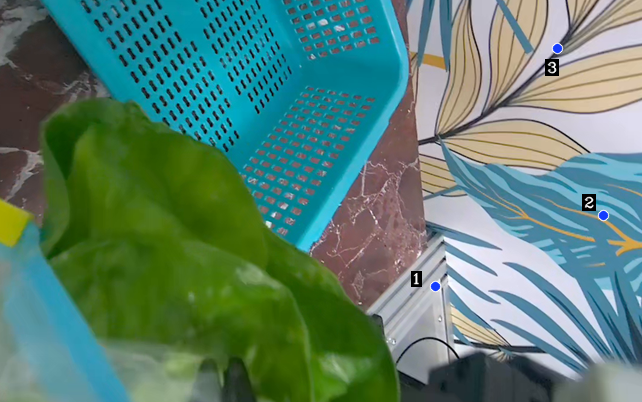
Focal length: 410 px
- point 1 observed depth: 0.796 meters
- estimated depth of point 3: 0.585 meters
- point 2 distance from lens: 0.642 meters
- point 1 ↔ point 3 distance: 0.396 meters
